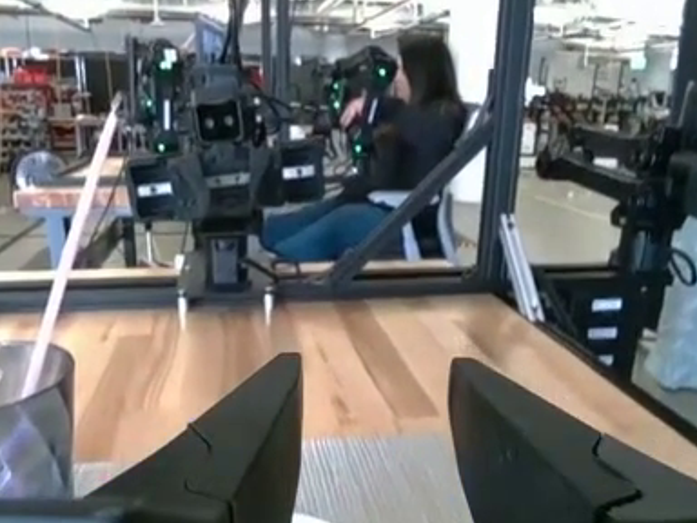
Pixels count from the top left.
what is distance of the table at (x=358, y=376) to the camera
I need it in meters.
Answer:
~0.51 m
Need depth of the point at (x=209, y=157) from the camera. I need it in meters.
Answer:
~0.55 m
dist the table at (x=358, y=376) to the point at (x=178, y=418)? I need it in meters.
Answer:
~0.16 m
